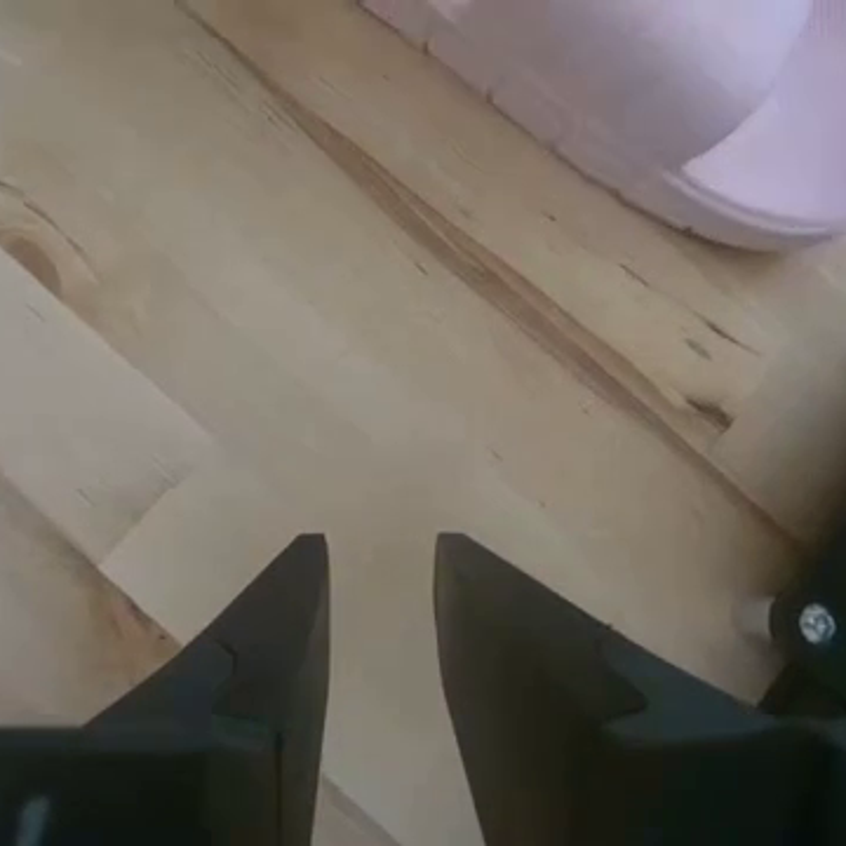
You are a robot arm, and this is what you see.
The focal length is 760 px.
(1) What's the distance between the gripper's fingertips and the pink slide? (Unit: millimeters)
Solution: 164 mm
